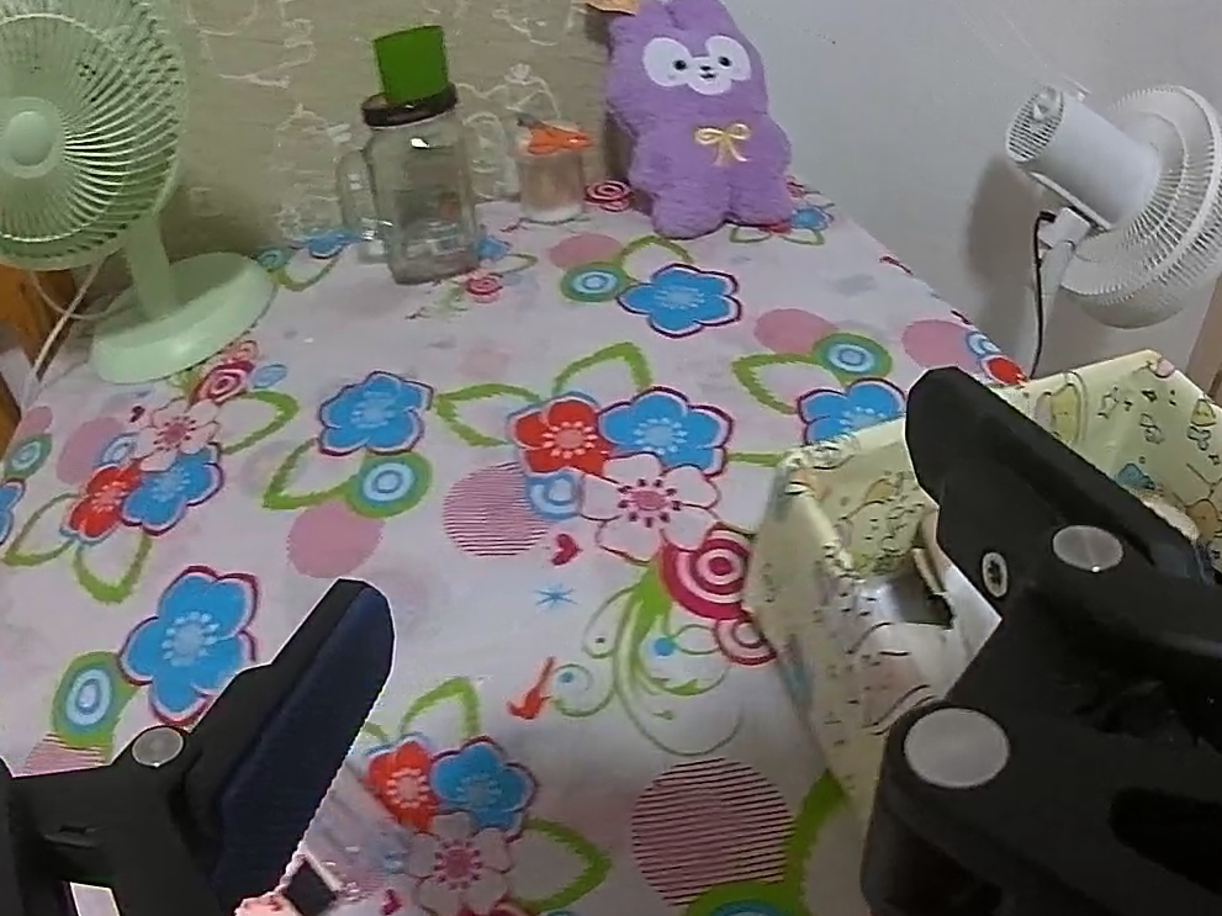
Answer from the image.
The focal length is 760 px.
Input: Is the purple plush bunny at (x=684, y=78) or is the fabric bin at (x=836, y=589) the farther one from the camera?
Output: the purple plush bunny
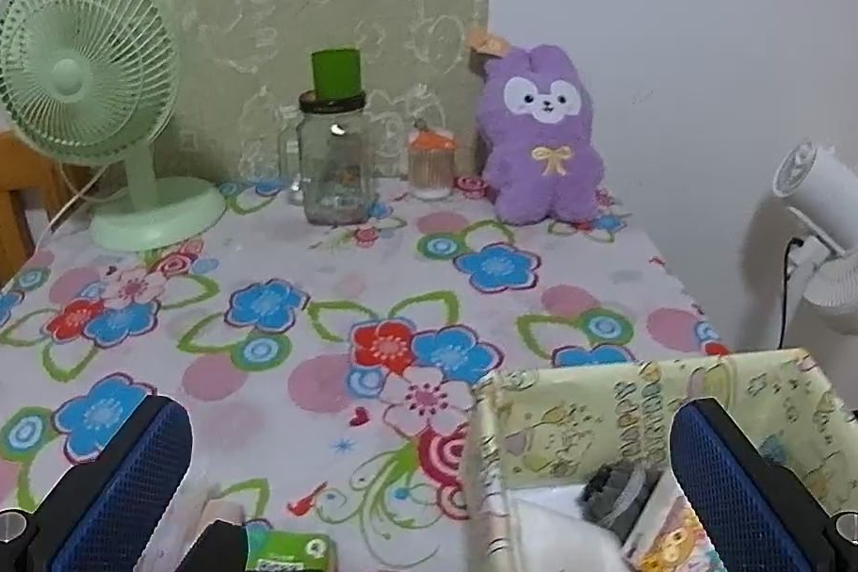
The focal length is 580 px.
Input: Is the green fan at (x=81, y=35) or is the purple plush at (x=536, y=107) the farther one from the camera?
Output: the purple plush
